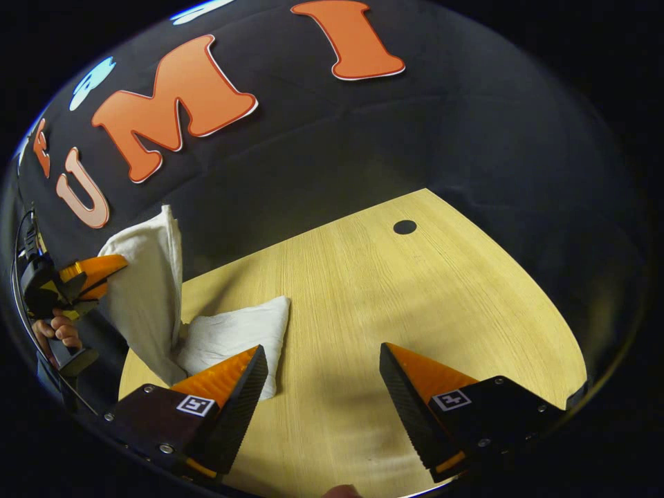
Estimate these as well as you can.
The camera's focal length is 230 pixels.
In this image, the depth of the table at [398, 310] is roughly 31.7 centimeters.
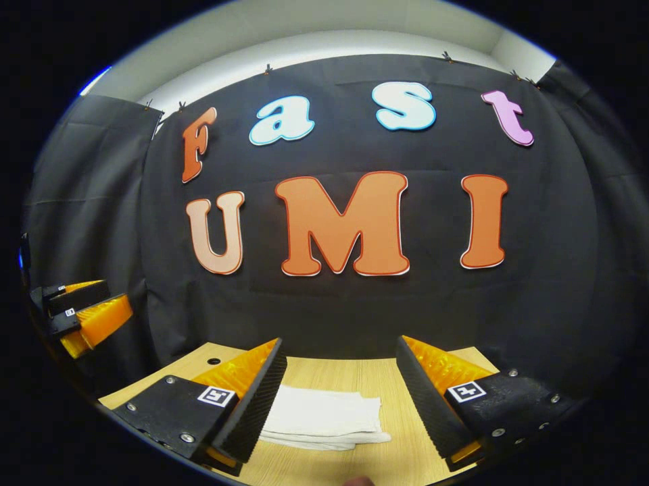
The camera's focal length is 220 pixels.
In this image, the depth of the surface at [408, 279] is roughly 55.7 centimeters.
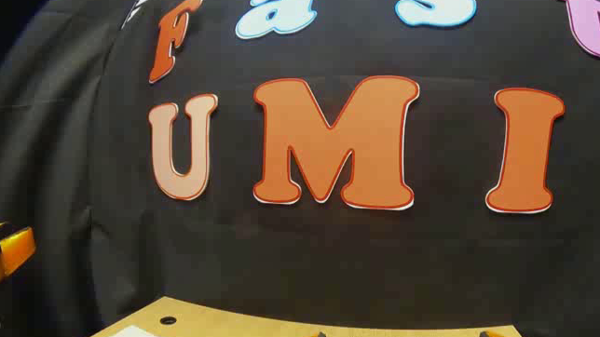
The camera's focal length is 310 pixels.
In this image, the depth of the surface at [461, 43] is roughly 46.9 centimeters.
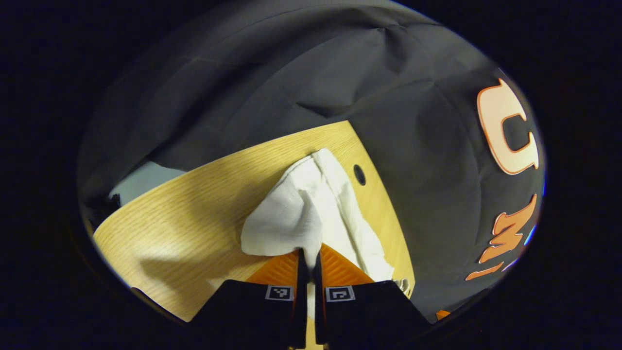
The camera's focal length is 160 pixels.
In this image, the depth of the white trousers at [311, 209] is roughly 15.8 centimeters.
